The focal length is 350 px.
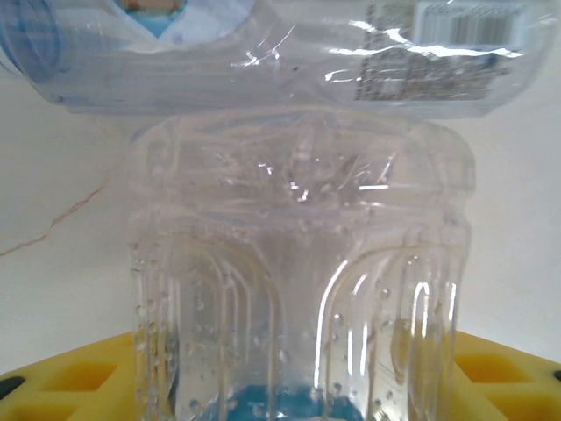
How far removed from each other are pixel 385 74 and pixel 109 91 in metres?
0.11

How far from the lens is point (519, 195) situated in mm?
145

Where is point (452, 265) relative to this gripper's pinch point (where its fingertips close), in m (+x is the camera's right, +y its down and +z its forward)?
(0.071, -0.012, 0.051)

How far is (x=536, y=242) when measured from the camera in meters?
0.14

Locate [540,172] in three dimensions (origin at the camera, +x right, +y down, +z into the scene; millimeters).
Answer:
(110, -16, 145)

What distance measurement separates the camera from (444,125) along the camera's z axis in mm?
145

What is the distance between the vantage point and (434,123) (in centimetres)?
14.5

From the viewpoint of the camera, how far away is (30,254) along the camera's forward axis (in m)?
0.14

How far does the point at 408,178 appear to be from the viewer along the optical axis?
0.474ft

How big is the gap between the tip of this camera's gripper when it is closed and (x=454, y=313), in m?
0.09

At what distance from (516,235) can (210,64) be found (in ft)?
0.48

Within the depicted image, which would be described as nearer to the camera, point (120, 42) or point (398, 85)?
point (398, 85)

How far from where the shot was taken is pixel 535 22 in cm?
9.4

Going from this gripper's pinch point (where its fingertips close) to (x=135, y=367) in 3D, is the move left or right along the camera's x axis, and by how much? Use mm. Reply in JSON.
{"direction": "left", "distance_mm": 31}

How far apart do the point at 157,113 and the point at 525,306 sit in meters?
0.17

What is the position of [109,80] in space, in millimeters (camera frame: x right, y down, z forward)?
(-68, -51, 135)

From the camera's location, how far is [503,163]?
145 mm

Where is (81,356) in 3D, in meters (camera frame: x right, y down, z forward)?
(-0.042, 0.031, 0.072)

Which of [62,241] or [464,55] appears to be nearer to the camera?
[464,55]

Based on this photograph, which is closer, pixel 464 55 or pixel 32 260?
pixel 464 55

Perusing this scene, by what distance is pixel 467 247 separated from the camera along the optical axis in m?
0.14

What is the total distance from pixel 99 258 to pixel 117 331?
0.102ft

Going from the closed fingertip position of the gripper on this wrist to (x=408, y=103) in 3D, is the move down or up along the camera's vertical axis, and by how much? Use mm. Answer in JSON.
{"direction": "up", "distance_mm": 69}

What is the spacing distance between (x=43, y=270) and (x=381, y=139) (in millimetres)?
152

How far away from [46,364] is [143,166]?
0.09 m
